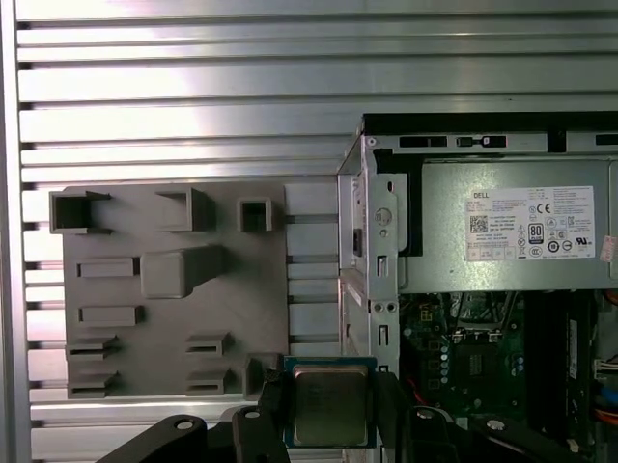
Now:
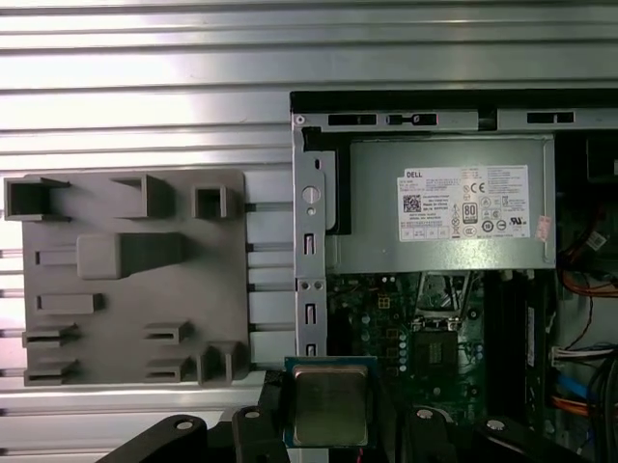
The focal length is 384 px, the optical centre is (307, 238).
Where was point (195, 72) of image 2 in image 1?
[235, 84]
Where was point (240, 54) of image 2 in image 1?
[280, 66]
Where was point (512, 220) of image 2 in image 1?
[577, 240]
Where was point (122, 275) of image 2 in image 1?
[186, 293]
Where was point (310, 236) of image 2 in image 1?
[383, 258]
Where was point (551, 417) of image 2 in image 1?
[592, 429]
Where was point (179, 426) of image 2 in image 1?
on the gripper
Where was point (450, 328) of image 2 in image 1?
[490, 340]
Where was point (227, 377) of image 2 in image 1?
hidden
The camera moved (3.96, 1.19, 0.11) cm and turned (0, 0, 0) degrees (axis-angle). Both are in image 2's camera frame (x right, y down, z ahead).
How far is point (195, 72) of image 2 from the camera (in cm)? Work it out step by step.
In image 1: (235, 84)
Lens distortion: small
Corrected for the turn = (235, 84) rotated by (0, 0, 0) degrees = (235, 84)
Parallax in x = 235 - 195 = 40 px
Pixels from centre = 235 - 307 = -72 px
Depth = (focal length * move right - pixels from centre * move ahead) / parallax = (384 * 3.96 - (-72) * 0.11) / 40 = (1520.64 - (-7.92)) / 40 = 1528.56 / 40 = 38.2 cm
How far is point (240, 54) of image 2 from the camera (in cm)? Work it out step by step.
In image 1: (280, 66)
Lens distortion: small
Corrected for the turn = (280, 66) rotated by (0, 0, 0) degrees = (280, 66)
Parallax in x = 280 - 240 = 40 px
Pixels from centre = 280 - 307 = -27 px
Depth = (focal length * move right - pixels from centre * move ahead) / parallax = (384 * 3.96 - (-27) * 0.11) / 40 = (1520.64 - (-2.97)) / 40 = 1523.61 / 40 = 38.1 cm
